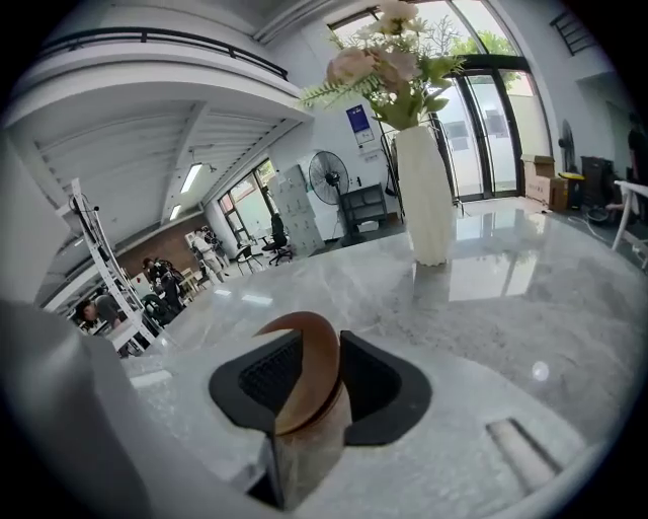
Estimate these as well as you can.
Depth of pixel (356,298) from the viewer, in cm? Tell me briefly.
The scene depth at pixel (356,298) is 24 cm.
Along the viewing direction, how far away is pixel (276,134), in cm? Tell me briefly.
Measured from the camera, pixel (276,134) is 272 cm away.
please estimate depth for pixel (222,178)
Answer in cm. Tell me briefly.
Looking through the camera, pixel (222,178) is about 397 cm away.
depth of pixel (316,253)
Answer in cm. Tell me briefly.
Pixel (316,253) appears at a camera distance of 311 cm.
